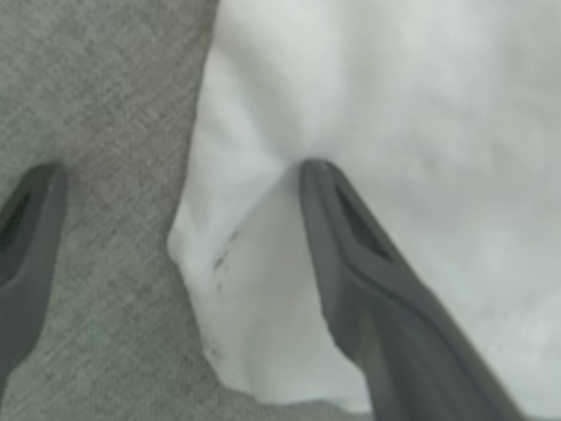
Operator: Of the two, pixel (289, 345) and pixel (161, 15), which is closest to the camera?
Robot: pixel (161, 15)
Operator: Quick one: depth of the white sleeve located at (478, 89)? [cm]
Robot: 10.1 cm
Operator: I want to know how far pixel (426, 381) is from the camera. [cm]
Robot: 7.3 cm
Operator: How far away does pixel (193, 397) sit from the point where this was shot? [cm]
Robot: 11.3 cm
